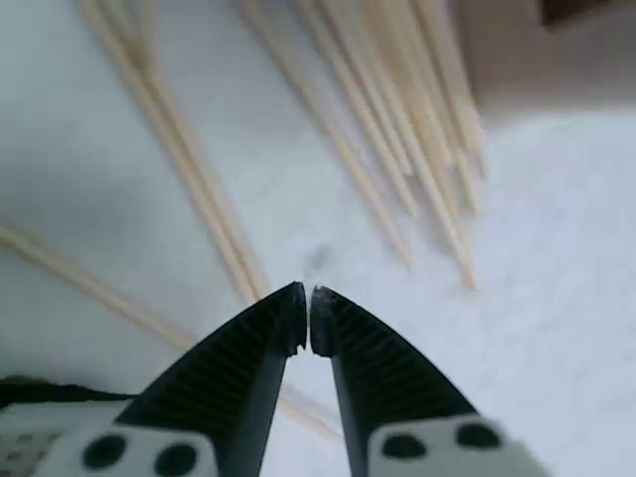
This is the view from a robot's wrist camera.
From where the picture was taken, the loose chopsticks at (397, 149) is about 7.7 inches away.
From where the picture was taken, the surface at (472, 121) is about 7.9 inches away.
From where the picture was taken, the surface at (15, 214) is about 6.8 inches away.
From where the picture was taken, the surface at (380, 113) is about 7.6 inches away.
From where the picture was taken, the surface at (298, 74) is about 7.3 inches away.
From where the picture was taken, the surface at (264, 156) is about 7.4 inches away.
